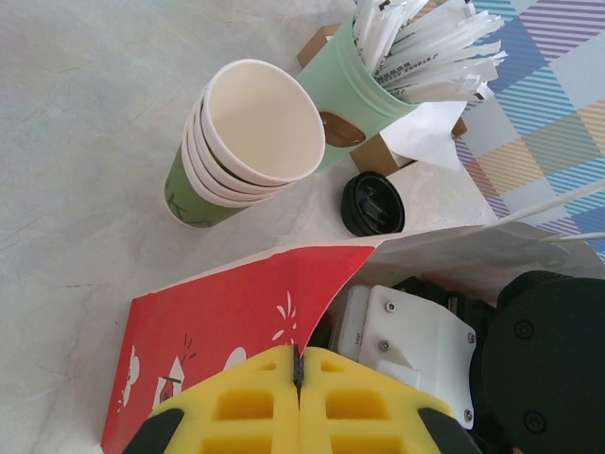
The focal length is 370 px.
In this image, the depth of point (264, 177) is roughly 229 mm.
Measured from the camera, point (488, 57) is 335 mm away.
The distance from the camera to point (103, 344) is 291 mm.
